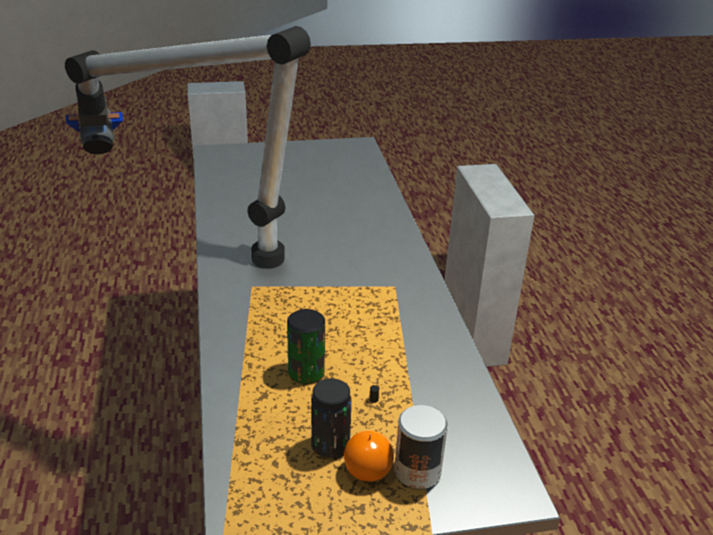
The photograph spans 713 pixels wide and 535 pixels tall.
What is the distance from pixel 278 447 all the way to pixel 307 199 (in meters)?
0.832

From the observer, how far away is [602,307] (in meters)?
3.008

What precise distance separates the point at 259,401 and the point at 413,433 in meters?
0.321

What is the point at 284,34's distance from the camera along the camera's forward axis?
138.3cm

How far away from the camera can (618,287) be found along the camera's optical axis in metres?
3.124

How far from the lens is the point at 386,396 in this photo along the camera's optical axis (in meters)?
1.363

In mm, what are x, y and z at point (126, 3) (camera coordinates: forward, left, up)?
(4608, 1357, 1556)

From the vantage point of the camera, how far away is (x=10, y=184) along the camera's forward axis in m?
3.686

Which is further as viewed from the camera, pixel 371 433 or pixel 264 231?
pixel 264 231

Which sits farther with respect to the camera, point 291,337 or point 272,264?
point 272,264

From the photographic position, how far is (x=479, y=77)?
16.772 feet

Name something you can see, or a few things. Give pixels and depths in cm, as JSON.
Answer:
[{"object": "jar", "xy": [331, 417], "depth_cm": 118.5}]

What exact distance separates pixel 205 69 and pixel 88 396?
306.2cm

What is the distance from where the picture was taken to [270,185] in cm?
158.2

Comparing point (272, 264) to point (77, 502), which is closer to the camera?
point (272, 264)

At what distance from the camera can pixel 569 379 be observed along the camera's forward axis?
104.42 inches

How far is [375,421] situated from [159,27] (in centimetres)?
418.3

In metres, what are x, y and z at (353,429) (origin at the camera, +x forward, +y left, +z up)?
(1.294, 0.005, -0.267)
